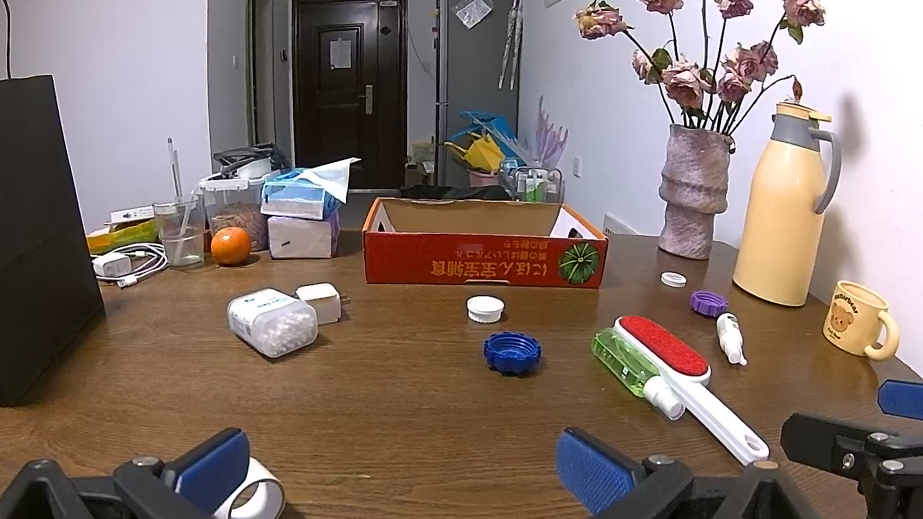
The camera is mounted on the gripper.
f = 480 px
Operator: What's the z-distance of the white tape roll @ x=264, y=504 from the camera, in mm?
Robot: approximately 266 millimetres
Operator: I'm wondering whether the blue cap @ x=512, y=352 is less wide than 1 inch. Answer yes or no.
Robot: no
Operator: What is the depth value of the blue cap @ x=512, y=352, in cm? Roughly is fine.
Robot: approximately 45 centimetres
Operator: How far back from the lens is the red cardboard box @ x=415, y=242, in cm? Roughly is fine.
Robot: approximately 61 centimetres
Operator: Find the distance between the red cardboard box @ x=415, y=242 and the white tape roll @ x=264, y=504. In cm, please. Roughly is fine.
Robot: approximately 41 centimetres
